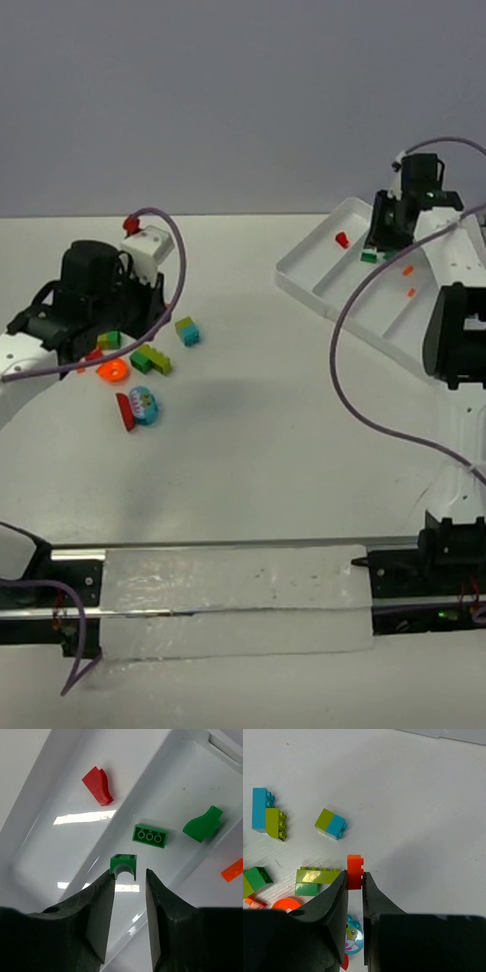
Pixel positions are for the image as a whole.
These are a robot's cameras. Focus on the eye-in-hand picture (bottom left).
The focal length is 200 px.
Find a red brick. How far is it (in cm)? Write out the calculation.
Pixel: (98, 785)
Edge pixels: (89, 771), (112, 801)
Apparent size = sqrt((112 - 89)^2 + (801 - 771)^2) = 38 px
Actual size ≈ 3.4 cm
Distance = focal length * actual size / apparent size = 200 * 3.4 / 38 = 17.9 cm
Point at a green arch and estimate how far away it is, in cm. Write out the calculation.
Pixel: (123, 863)
Edge pixels: (110, 866), (136, 867)
Apparent size = sqrt((136 - 110)^2 + (867 - 866)^2) = 26 px
Actual size ≈ 1.9 cm
Distance = focal length * actual size / apparent size = 200 * 1.9 / 26 = 14.6 cm
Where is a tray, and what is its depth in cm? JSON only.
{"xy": [36, 865], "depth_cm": 24.1}
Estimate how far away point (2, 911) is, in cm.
3.4
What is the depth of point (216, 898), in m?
0.194
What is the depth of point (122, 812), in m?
0.185
